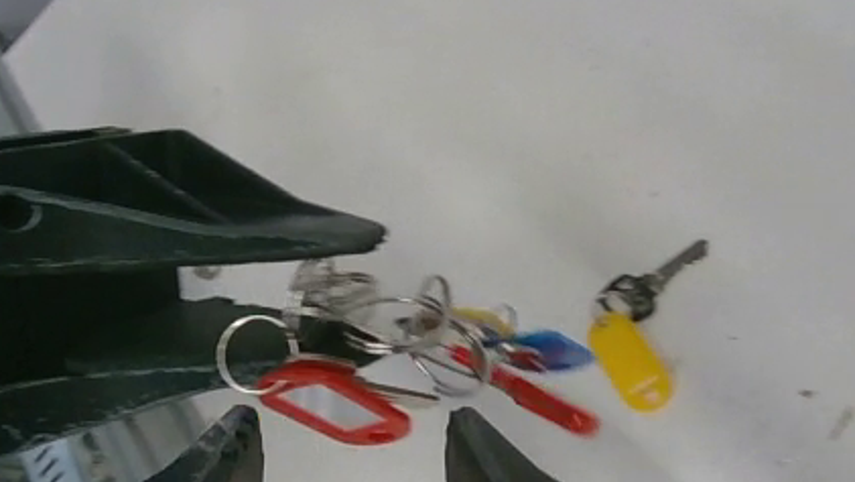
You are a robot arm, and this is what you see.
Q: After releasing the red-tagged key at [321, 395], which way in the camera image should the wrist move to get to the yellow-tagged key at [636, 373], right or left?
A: right
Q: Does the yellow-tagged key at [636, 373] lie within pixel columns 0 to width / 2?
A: no
